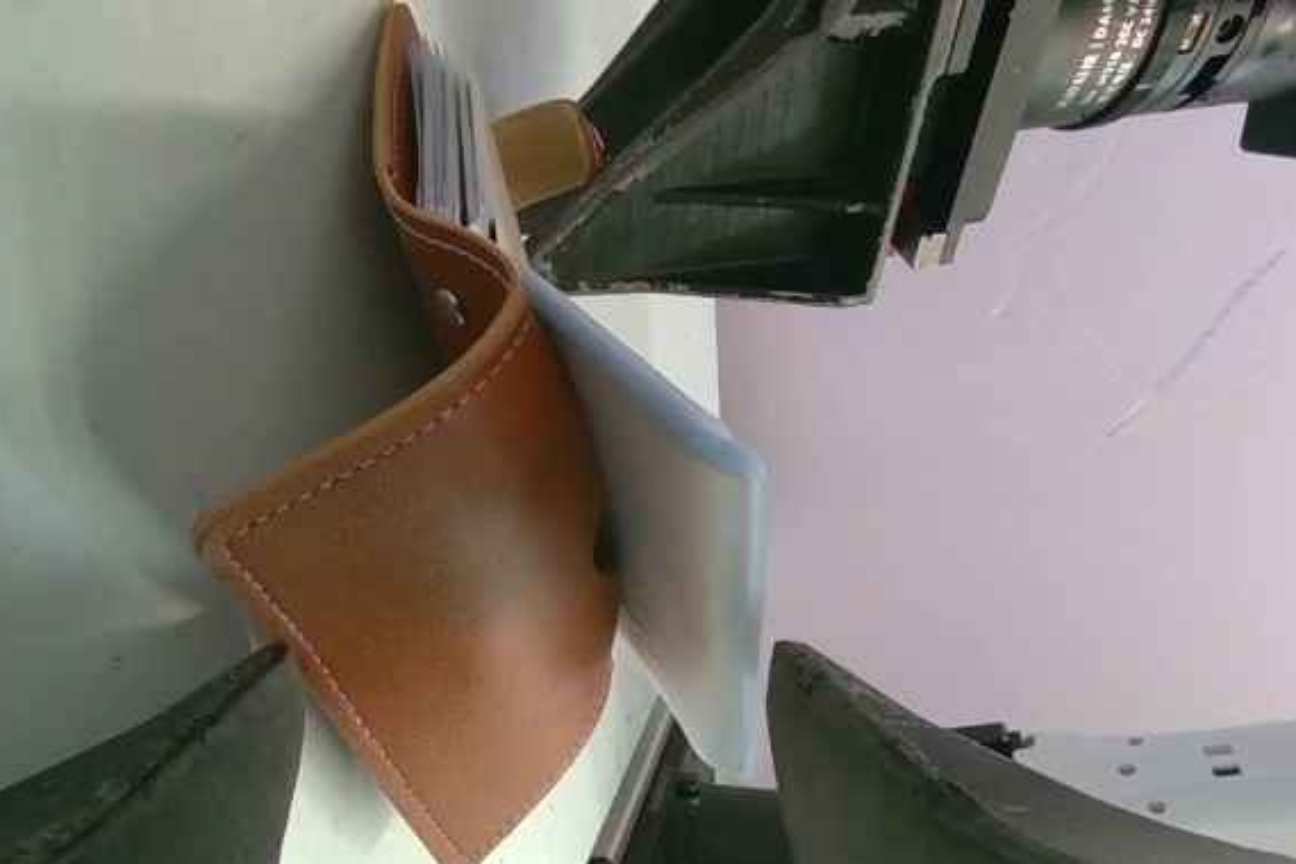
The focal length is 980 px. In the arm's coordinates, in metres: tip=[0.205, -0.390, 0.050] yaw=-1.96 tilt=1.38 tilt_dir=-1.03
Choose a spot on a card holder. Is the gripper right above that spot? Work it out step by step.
Card holder: at (408, 555)
Spot straight below the gripper: (437, 663)
Gap right in the picture ≈ -0.011 m
Gap up in the picture ≈ 0.016 m
Picture right, in the arm's axes = (cos(yaw), sin(yaw)) = (cos(-1.96), sin(-1.96)) = (-0.379, -0.925)
Picture up, in the arm's axes = (-sin(yaw), cos(yaw)) = (0.925, -0.379)
Move = gap right × picture right + gap up × picture up = -0.011 × (-0.379, -0.925) + 0.016 × (0.925, -0.379) = (0.019, 0.004) m
New position = tip + move = (0.205, -0.390) + (0.019, 0.004) = (0.224, -0.386) m
Distance to move = √(0.019² + 0.004²) = 0.019 m
Lined up (within 0.02 m)? 0.019 < 0.02, so yes
